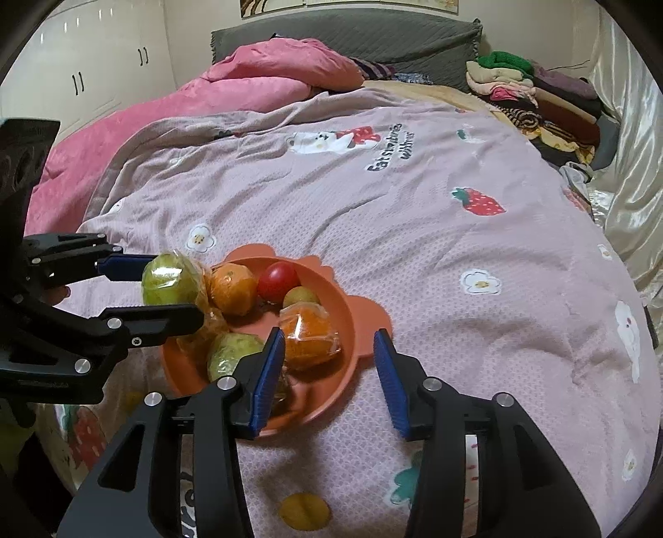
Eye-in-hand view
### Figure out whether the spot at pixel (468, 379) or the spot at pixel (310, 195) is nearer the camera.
spot at pixel (468, 379)

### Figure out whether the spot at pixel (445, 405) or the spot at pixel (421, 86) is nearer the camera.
spot at pixel (445, 405)

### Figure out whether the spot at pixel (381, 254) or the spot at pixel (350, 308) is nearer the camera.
spot at pixel (350, 308)

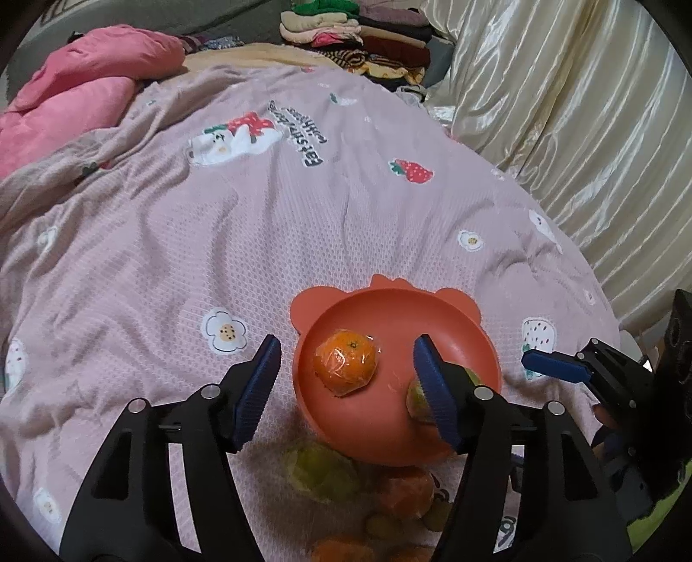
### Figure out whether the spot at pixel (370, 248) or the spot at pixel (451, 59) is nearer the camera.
spot at pixel (370, 248)

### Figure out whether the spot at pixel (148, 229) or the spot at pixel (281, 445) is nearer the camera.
spot at pixel (281, 445)

